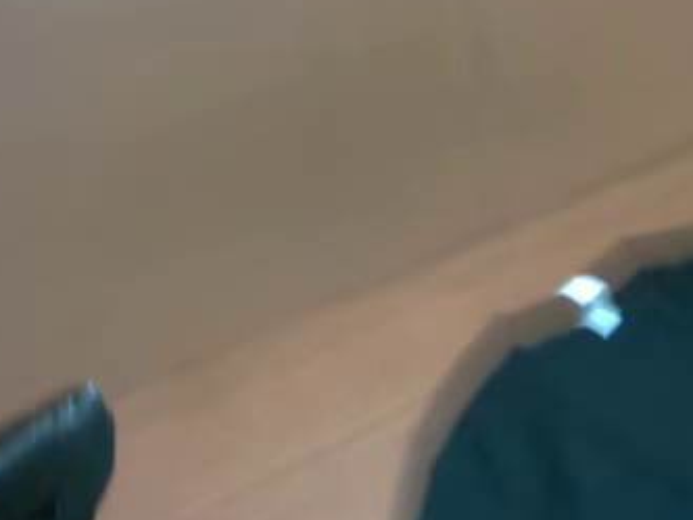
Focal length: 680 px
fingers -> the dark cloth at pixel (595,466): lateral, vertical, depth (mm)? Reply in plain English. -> 109 mm right, 315 mm down and 270 mm forward from the fingertips.
